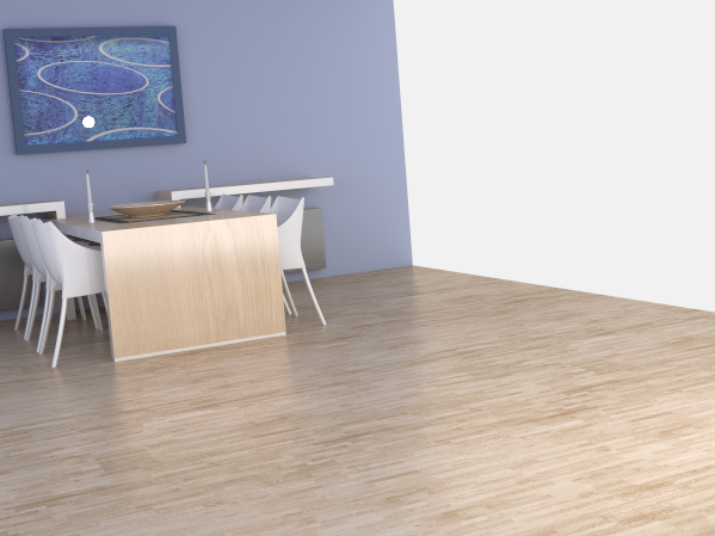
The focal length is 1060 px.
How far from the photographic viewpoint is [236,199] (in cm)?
777

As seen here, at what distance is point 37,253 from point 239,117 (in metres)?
2.52

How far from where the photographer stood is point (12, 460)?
4074 mm

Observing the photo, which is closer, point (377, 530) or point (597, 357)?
point (377, 530)

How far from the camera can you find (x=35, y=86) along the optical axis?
25.5 ft

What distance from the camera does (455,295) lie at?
23.9ft

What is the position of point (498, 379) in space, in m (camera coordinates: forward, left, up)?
(4.72, -0.63, -0.49)

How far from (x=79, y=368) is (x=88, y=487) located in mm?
2220

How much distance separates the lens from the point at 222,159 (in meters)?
8.46

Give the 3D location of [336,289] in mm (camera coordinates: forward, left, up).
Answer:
(8083, 162, -162)

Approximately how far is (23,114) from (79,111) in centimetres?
40

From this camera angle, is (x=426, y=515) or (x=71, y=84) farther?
(x=71, y=84)

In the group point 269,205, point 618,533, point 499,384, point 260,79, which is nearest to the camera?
point 618,533

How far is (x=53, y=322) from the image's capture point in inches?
296

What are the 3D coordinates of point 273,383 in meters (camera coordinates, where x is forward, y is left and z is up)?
(5.01, 0.39, -0.54)

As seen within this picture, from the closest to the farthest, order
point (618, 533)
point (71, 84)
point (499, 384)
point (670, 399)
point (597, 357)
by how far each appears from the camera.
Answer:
point (618, 533), point (670, 399), point (499, 384), point (597, 357), point (71, 84)

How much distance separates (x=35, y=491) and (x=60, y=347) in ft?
7.60

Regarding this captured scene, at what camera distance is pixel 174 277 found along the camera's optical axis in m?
5.98

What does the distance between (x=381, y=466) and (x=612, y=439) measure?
0.81 m

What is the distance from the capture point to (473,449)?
12.1 feet

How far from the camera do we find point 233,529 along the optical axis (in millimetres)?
3129

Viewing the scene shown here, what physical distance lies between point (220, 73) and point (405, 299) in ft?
8.22
